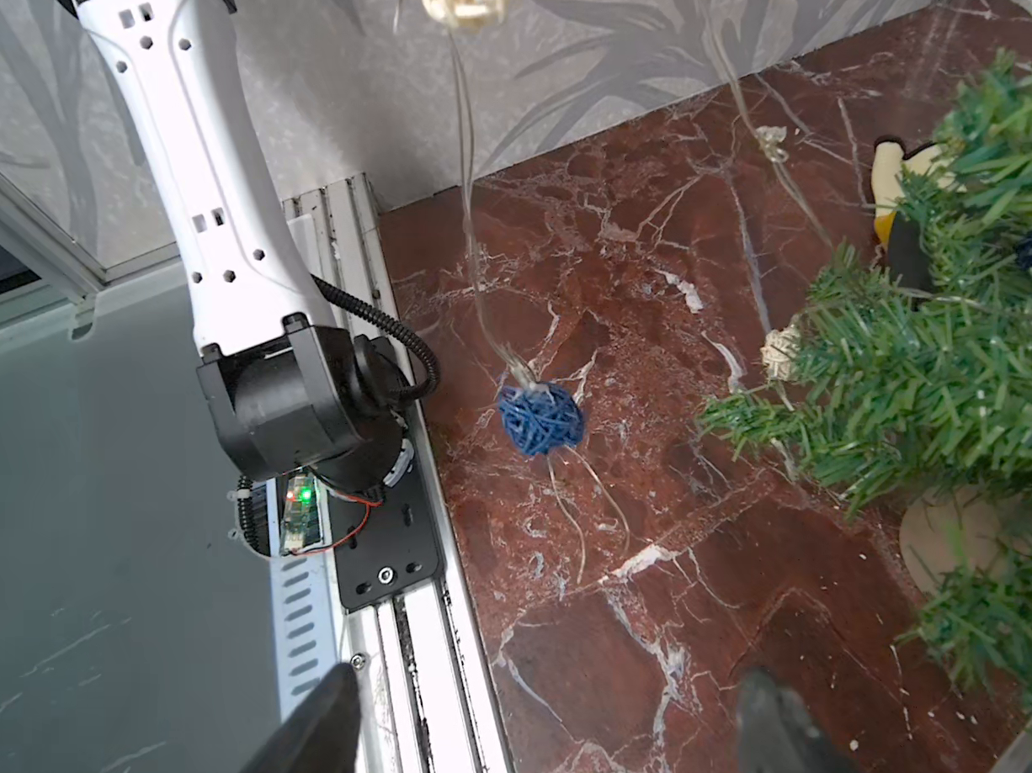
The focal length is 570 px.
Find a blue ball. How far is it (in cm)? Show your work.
Pixel: (542, 418)
Edges: (504, 425), (578, 406)
Size in pixels = √((578 - 504)² + (425 - 406)²) = 76 px
Real size ≈ 5.8 cm
Distance = focal length × real size / size in pixels = 570 × 5.8 / 76 = 43.5 cm
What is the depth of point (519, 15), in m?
0.55
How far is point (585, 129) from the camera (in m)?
0.67
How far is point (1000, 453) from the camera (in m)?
0.19
